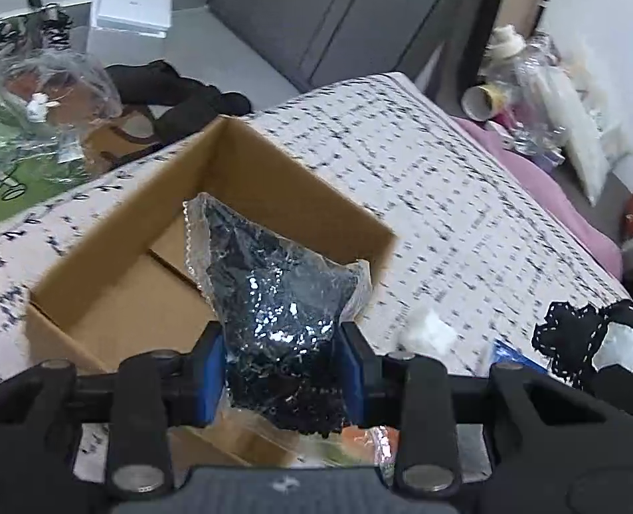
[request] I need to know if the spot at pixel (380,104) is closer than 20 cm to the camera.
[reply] No.
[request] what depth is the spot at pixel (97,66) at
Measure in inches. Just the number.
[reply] 37.5
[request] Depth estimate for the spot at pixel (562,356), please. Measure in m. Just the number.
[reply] 0.189
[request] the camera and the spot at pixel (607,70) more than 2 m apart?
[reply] No.
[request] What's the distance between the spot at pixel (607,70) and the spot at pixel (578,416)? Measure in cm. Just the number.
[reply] 109.0
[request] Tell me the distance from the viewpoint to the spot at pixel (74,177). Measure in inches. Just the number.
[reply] 34.2
